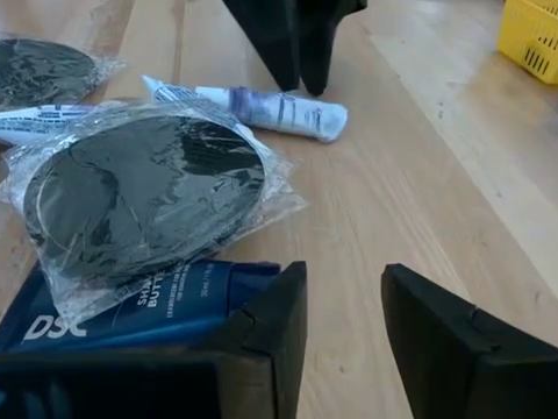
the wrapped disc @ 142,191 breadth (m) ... 0.10
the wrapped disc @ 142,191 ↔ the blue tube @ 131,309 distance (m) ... 0.05
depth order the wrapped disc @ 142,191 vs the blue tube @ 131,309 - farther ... wrapped disc
